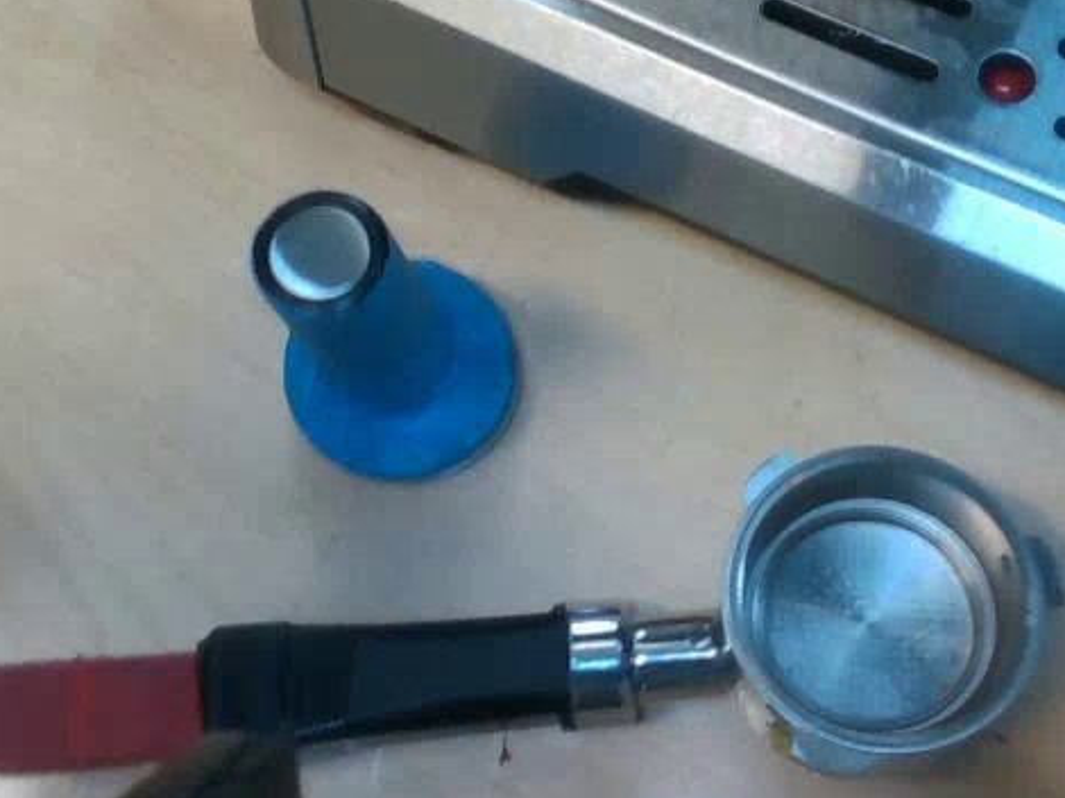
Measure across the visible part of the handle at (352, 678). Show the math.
Physical size ≈ 7.1 cm
Edges: (201, 687), (570, 666)
Size in pixels = √((570 - 201)² + (687 - 666)²) = 370 px
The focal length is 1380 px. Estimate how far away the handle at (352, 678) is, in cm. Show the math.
Distance from the camera = focal length · physical size / size in pixels = 1380 · 7.1 / 370 = 26.5 cm
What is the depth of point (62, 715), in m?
0.271
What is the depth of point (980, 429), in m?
0.301
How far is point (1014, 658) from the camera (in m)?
0.261
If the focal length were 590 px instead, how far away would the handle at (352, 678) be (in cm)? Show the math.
Distance from the camera = focal length · physical size / size in pixels = 590 · 7.1 / 370 = 11.3 cm
